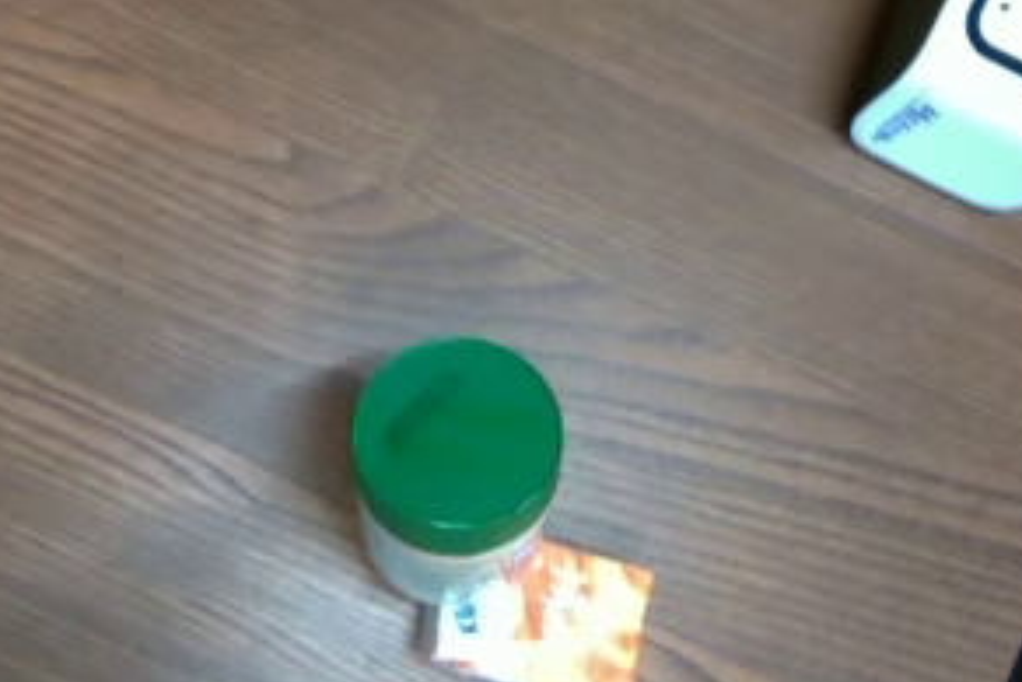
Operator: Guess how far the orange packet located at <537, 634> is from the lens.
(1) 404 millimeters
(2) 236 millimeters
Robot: 1
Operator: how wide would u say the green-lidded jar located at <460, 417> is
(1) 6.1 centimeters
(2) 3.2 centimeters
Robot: 1
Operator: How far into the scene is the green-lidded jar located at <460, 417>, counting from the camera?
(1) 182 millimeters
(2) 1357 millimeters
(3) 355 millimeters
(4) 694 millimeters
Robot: 3
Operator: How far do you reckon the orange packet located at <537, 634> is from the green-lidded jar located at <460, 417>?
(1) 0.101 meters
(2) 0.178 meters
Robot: 1
